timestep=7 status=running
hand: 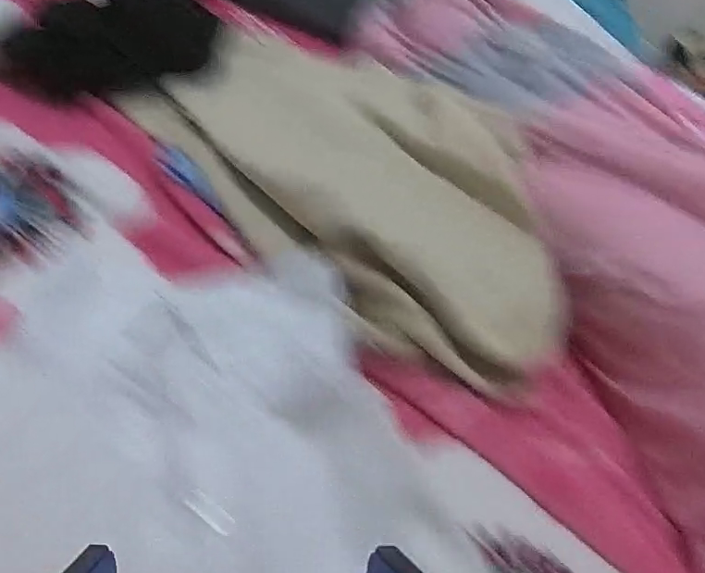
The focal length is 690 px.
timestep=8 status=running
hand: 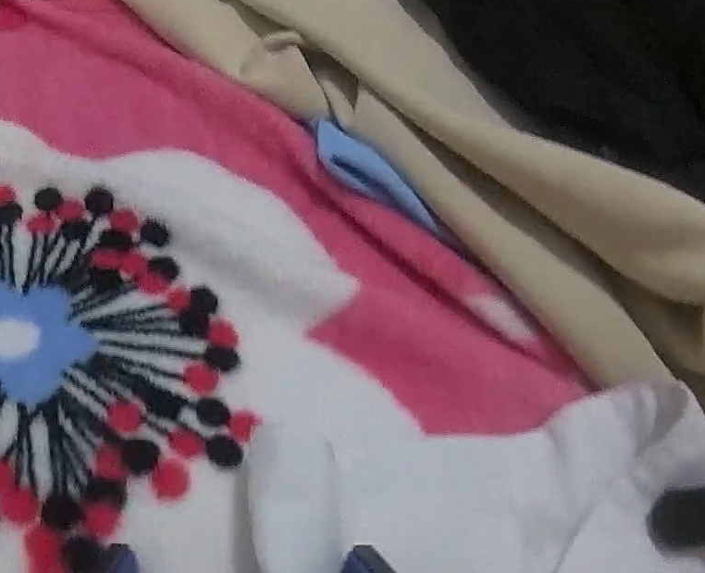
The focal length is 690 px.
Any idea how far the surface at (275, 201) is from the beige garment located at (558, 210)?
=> 9.7 cm
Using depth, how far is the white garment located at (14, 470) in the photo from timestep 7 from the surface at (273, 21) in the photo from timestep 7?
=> 70.7 cm
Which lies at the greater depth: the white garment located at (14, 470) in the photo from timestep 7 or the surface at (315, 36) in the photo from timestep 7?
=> The surface at (315, 36) in the photo from timestep 7
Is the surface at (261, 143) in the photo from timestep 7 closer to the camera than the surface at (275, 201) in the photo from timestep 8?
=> No
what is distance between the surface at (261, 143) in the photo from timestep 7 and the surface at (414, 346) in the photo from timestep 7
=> 18.1 cm
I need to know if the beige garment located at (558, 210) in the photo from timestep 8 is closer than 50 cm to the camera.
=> Yes
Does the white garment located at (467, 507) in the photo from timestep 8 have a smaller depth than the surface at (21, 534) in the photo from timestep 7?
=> Yes
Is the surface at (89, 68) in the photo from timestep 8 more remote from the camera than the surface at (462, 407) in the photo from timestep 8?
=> Yes
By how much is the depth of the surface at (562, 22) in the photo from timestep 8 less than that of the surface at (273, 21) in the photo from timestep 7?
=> 56.0 cm
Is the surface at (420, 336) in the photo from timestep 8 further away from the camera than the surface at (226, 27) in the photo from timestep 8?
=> No
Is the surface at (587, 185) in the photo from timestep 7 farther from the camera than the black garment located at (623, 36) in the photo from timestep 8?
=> Yes
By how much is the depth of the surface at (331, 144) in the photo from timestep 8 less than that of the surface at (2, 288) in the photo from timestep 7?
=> 9.9 cm
